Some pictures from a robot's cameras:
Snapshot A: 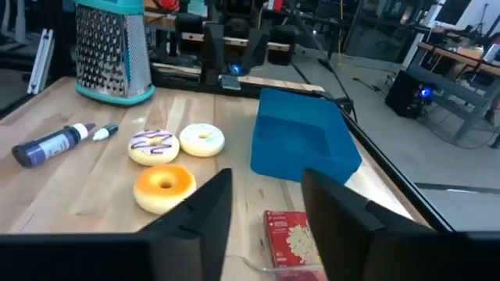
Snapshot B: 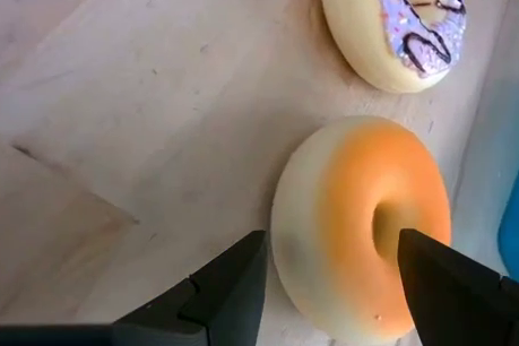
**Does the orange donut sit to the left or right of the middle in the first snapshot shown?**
left

